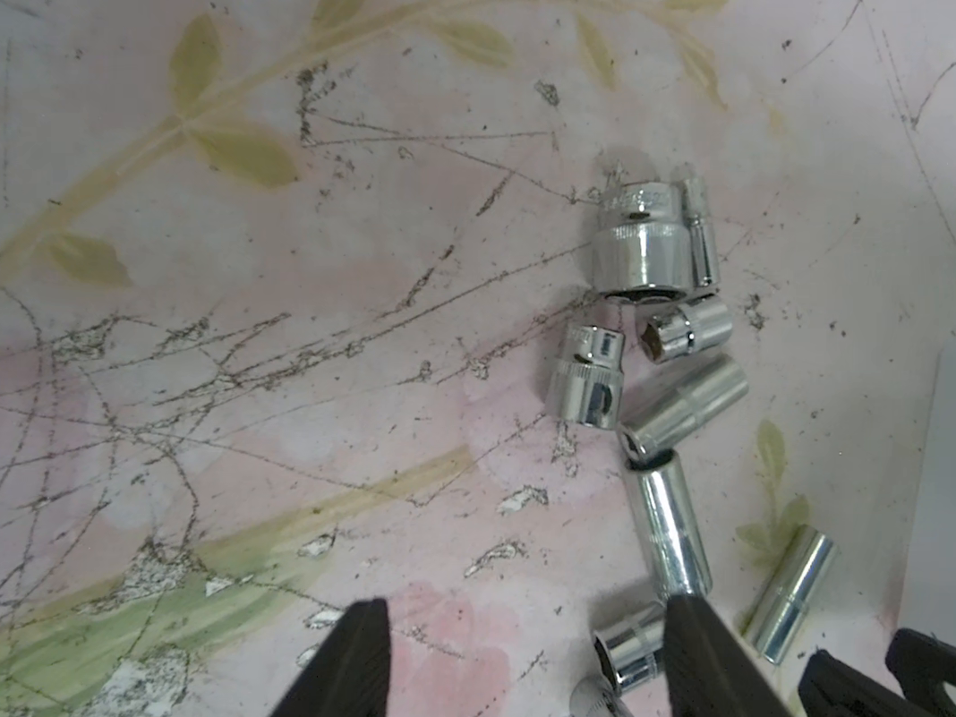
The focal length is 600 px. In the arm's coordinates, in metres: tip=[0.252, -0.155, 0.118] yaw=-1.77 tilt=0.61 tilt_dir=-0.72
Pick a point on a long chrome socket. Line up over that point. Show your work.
Long chrome socket: pixel (713, 386)
Where the gripper would land: (419, 479)
Offset right in the image: about 0.100 m
Offset up in the image: about 0.025 m
Image right, in the arm's axes = (cos(yaw), sin(yaw)) = (cos(-1.77), sin(-1.77)) = (-0.198, -0.980)
Image up, in the arm's axes = (-sin(yaw), cos(yaw)) = (0.980, -0.198)
Move = offset right * image right + offset up * image up = 0.100 * (-0.198, -0.980) + 0.025 * (0.980, -0.198) = (0.005, -0.103) m
Target = tip + move = (0.252, -0.155) + (0.005, -0.103) = (0.257, -0.258) m
Distance to move = sqrt(0.005^2 + (-0.103)^2) = 0.103 m
Lined up to begin with (within 0.02 m)? 0.103 >= 0.02, so no
